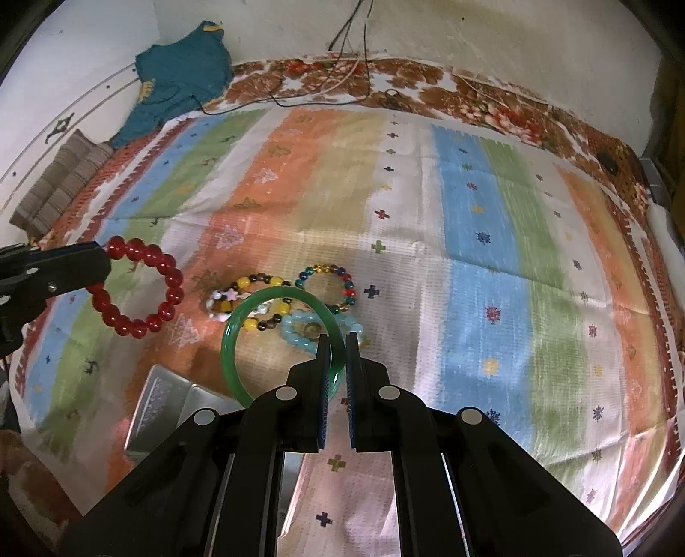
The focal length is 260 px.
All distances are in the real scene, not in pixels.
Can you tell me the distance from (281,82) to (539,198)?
746 mm

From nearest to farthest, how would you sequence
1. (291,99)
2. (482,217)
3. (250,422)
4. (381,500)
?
(250,422) → (381,500) → (482,217) → (291,99)

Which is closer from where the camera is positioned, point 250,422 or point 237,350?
point 250,422

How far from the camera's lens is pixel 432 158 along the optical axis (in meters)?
0.41

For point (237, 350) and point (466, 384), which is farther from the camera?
point (237, 350)

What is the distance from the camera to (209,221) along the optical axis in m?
0.33

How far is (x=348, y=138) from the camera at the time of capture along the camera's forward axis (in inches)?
17.28

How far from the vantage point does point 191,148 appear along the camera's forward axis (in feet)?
1.49

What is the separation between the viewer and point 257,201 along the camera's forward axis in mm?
355

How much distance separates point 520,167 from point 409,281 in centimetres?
41.4

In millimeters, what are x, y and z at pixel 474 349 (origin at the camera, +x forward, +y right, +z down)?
(240, 137, 71)

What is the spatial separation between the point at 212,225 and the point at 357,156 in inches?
10.07

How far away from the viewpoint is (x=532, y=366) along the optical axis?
8.88 inches

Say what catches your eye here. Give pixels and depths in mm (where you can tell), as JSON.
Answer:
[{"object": "bed", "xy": [492, 266], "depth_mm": 290}, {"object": "bead bracelet", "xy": [139, 288]}]

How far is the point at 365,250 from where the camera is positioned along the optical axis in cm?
30.0

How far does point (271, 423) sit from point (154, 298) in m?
0.29

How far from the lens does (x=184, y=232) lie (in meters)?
0.32

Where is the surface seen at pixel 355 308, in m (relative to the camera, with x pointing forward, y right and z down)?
(0.267, 0.014, 0.029)
